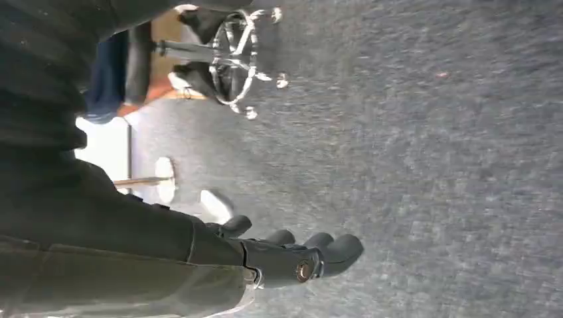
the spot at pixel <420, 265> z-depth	585 millimetres
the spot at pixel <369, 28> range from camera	628 millimetres
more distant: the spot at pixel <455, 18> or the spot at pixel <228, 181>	the spot at pixel <228, 181>
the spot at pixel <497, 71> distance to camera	457 millimetres
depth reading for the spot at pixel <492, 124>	469 millimetres
